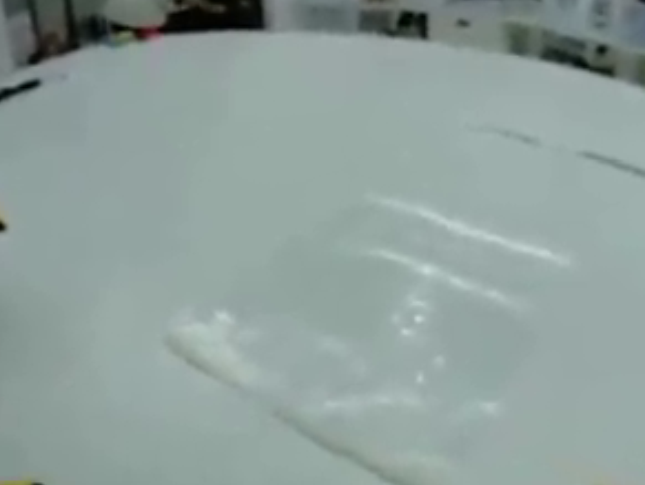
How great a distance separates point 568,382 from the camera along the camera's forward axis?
0.684 feet

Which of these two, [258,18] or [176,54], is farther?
[258,18]

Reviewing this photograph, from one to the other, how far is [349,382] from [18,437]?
169 mm

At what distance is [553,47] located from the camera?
328.1cm

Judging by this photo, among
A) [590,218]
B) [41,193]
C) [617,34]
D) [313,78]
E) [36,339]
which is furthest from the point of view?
[617,34]

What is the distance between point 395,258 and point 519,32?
2313 mm

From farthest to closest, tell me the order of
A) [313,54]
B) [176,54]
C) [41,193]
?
1. [176,54]
2. [313,54]
3. [41,193]

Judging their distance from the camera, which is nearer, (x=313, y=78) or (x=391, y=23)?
(x=313, y=78)

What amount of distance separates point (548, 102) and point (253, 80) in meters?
0.472

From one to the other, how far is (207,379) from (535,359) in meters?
0.169

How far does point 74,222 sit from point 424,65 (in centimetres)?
70.4

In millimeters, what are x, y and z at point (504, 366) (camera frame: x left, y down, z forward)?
(-93, 62, 221)

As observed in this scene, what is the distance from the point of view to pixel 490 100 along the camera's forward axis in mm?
626

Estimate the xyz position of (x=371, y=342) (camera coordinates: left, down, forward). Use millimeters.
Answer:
(-26, 52, 240)

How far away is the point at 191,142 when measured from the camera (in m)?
0.499

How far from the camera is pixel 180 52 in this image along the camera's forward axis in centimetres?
111.3

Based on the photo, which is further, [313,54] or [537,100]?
[313,54]

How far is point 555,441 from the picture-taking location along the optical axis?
180 mm

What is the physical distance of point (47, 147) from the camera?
0.540 metres

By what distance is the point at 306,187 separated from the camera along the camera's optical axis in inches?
15.55

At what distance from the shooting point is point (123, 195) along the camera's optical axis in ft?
1.300

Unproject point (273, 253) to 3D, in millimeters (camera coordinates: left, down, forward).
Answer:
(32, 7, 311)

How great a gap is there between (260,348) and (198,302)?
0.056 m
